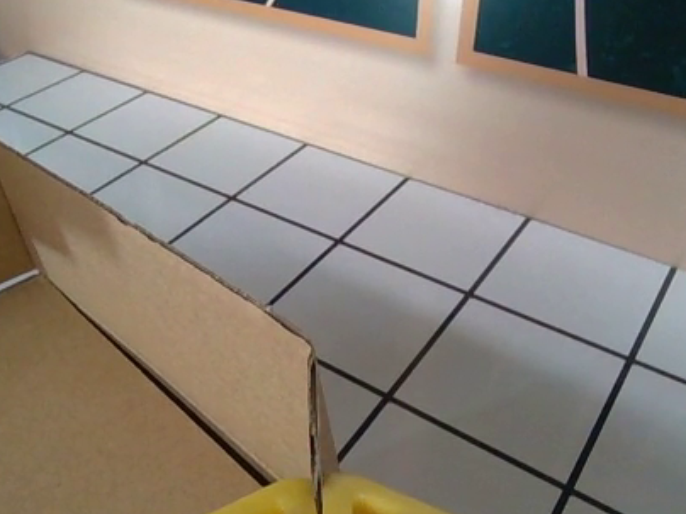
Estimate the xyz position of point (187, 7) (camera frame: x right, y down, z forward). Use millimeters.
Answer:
(-135, -217, 578)

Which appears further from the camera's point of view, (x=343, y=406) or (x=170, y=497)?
(x=343, y=406)

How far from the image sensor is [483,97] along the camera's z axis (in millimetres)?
465

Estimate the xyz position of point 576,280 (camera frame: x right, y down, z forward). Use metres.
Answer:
(0.150, 0.015, 0.440)

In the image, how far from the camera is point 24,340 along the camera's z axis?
19.2 centimetres

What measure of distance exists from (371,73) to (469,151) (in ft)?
0.31

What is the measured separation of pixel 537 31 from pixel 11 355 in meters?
0.36

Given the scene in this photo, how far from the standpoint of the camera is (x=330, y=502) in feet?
0.26

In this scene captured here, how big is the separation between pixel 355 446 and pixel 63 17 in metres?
0.57

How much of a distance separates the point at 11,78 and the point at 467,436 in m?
0.62

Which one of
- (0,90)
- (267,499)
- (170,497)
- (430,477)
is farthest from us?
(0,90)

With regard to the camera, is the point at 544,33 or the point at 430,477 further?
the point at 544,33

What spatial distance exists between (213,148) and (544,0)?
29.4 centimetres

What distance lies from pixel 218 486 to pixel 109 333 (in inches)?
2.49

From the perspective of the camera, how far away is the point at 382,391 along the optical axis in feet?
1.21

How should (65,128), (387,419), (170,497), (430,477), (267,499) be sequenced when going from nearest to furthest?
(267,499), (170,497), (430,477), (387,419), (65,128)

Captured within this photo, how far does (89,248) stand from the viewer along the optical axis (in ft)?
0.56

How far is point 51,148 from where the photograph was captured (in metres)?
0.58

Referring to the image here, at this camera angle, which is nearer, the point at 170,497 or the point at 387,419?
the point at 170,497

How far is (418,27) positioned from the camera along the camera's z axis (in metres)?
0.47

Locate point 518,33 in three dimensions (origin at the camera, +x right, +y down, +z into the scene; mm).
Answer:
(110, -140, 428)

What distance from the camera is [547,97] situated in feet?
1.44

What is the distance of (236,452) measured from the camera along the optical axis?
15.1 cm
